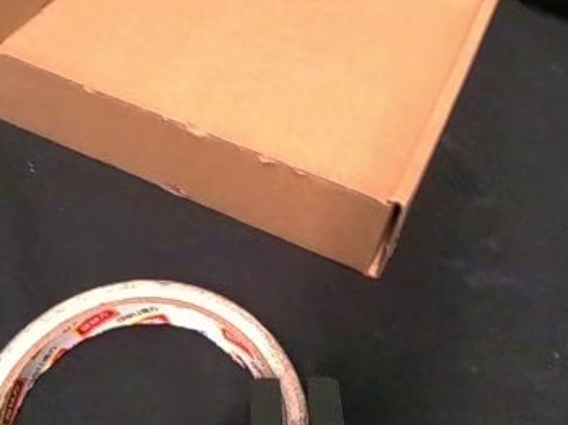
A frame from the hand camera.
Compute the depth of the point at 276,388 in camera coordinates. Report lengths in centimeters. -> 17.1
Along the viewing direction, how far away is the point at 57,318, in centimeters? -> 18.8
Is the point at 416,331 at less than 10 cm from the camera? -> No.
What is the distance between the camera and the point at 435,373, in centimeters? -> 20.0
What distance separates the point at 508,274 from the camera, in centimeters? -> 22.6
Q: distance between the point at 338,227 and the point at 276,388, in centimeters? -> 6.0
